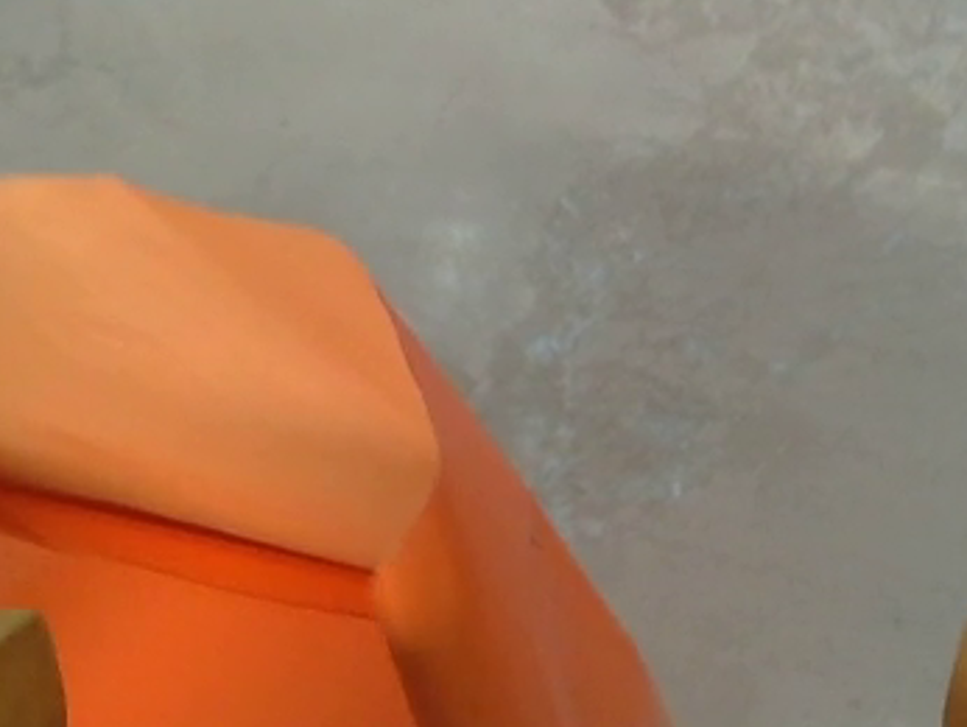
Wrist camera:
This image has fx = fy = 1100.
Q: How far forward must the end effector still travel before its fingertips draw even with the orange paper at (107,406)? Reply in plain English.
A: Approximately 53 mm.
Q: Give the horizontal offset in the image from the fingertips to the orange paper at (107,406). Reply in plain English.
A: Around 53 mm left.
